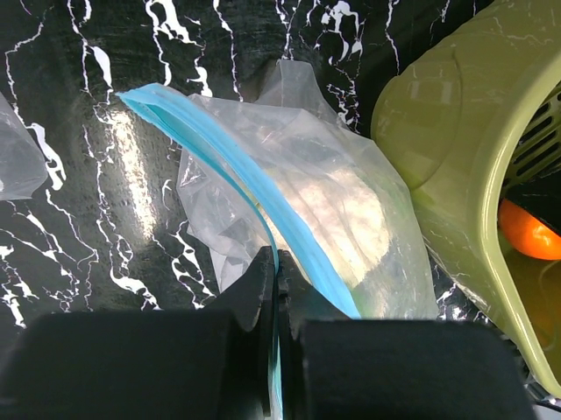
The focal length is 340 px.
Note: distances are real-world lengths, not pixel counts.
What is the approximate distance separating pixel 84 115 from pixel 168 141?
0.062m

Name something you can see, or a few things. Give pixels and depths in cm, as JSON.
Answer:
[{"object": "basket wall", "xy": [456, 114], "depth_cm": 17.9}]

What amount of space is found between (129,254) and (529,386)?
1.936 ft

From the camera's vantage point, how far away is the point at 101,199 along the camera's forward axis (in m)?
0.281

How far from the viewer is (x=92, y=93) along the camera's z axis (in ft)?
0.818

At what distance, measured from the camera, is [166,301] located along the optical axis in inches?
13.11

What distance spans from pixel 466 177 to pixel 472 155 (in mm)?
11

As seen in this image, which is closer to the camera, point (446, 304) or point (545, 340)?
point (545, 340)

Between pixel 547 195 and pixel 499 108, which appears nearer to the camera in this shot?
pixel 499 108

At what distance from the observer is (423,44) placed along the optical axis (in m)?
0.287

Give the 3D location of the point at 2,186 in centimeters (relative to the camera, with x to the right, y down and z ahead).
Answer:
(-17.1, -1.6, 20.7)

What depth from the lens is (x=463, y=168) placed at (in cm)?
16.8

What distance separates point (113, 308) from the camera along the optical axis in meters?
0.323

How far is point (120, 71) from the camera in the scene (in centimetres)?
24.8

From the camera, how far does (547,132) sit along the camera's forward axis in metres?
0.325

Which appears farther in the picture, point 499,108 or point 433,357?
point 499,108

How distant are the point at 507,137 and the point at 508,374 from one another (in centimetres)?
13.7

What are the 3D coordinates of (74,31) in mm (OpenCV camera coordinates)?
(-142, -125, 233)
